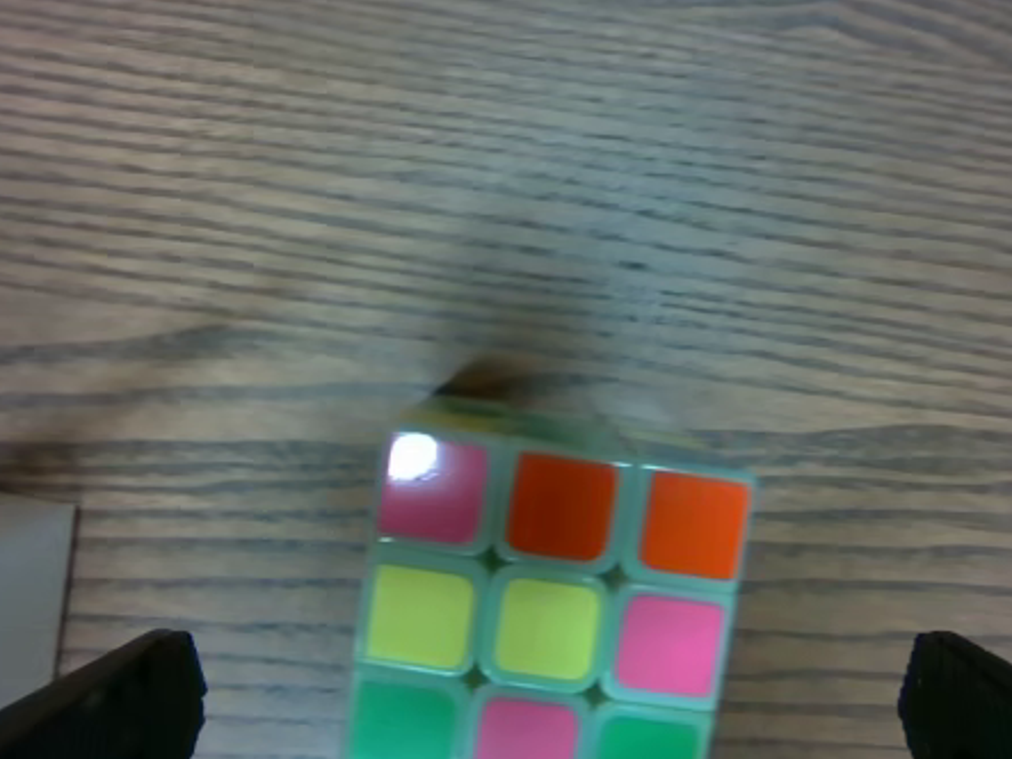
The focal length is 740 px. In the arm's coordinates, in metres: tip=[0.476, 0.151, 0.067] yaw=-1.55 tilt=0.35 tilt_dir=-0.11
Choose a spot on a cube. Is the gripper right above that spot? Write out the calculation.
Cube: pixel (563, 520)
Going straight down, the gripper lands at: (533, 628)
Offset right in the picture ≈ 0.004 m
Offset up in the picture ≈ 0.017 m
Picture right, in the arm's axes = (cos(yaw), sin(yaw)) = (cos(-1.55), sin(-1.55)) = (0.021, -1.000)
Picture up, in the arm's axes = (-sin(yaw), cos(yaw)) = (1.000, 0.021)
Move = offset right * picture right + offset up * picture up = 0.004 * (0.021, -1.000) + 0.017 * (1.000, 0.021) = (0.017, -0.004) m
New position = tip + move = (0.476, 0.151) + (0.017, -0.004) = (0.493, 0.147) m
Length of the move = sqrt(0.017^2 + (-0.004)^2) = 0.017 m
Lined up (within 0.02 m)? 0.017 < 0.02, so yes
